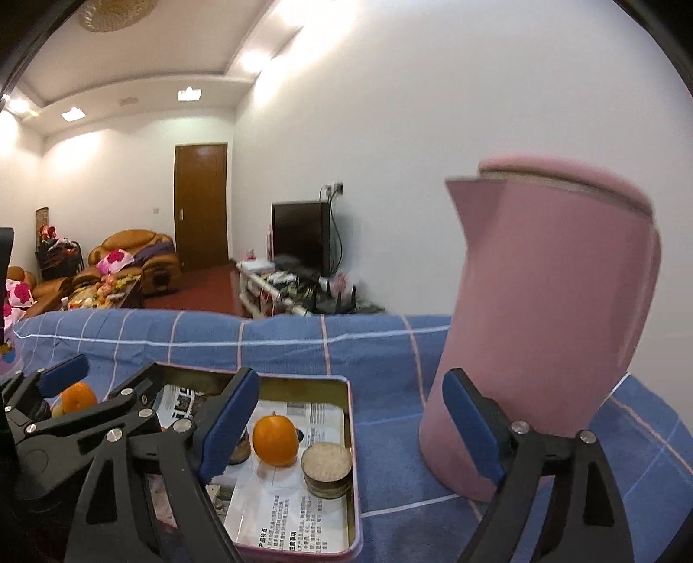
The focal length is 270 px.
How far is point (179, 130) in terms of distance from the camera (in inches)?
115.18

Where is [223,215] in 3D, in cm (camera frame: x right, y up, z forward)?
(-204.9, 134.9, 384.7)

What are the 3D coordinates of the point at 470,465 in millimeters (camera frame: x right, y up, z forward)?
(79, -109, 135)

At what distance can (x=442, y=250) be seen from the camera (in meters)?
1.045

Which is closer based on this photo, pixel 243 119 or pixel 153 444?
pixel 153 444

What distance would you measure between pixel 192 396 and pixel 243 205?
3563 millimetres

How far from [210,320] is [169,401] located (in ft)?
0.342

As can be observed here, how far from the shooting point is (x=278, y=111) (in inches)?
81.49

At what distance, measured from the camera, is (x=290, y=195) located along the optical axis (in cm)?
206.9

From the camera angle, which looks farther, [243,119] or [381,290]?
[243,119]

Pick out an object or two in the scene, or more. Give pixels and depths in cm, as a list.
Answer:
- tall pink kettle [550,325]: 9.3 cm

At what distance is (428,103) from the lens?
2.967 ft

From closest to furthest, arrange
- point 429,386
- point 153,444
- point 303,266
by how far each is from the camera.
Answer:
point 153,444, point 429,386, point 303,266

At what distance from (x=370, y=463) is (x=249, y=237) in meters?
3.355

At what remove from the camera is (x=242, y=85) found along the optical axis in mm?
2623

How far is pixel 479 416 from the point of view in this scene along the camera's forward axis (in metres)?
0.083

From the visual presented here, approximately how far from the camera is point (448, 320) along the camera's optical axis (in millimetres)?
292

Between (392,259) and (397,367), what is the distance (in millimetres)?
1074
